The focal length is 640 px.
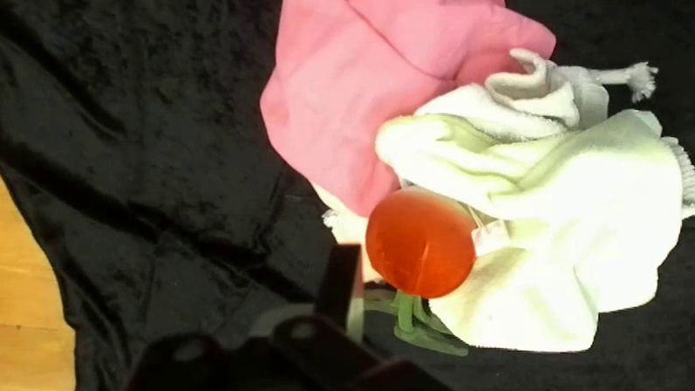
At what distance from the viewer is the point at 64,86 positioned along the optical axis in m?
0.570

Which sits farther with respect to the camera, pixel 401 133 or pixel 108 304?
pixel 108 304

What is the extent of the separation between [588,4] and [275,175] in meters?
0.292

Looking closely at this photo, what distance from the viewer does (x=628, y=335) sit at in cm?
54.7

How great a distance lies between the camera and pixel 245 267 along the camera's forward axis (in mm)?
611

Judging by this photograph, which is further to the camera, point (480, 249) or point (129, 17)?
point (129, 17)

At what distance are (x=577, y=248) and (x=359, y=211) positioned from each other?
15.6cm

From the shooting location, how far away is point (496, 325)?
1.317ft

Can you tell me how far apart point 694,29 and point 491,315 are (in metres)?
0.257

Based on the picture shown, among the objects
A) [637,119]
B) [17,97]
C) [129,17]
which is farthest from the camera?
[17,97]

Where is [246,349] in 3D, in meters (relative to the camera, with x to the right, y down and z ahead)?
(-0.018, 0.028, 0.120)

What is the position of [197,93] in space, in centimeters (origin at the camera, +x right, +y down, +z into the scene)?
(-12.5, -8.6, 55.3)

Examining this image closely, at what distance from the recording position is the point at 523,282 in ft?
1.289

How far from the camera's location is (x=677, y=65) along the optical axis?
0.450 meters

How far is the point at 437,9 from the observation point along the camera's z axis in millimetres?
395

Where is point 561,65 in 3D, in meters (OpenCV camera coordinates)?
(0.163, -0.099, 0.471)

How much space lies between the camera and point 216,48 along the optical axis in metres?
0.533

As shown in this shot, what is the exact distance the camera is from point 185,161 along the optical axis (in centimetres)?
58.2

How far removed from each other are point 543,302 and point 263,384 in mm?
319

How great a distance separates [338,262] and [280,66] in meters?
0.323

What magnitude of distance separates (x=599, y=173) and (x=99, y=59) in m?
0.419

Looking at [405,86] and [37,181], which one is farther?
[37,181]

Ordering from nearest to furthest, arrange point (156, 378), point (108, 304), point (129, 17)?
point (156, 378), point (129, 17), point (108, 304)
